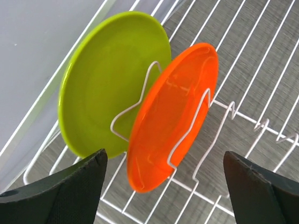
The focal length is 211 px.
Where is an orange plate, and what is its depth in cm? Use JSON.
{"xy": [171, 118], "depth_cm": 19.9}
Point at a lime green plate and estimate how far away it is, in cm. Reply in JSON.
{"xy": [107, 80], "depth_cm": 18.6}
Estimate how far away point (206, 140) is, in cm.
27.4
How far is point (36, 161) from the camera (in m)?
0.278
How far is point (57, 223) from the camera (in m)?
0.081
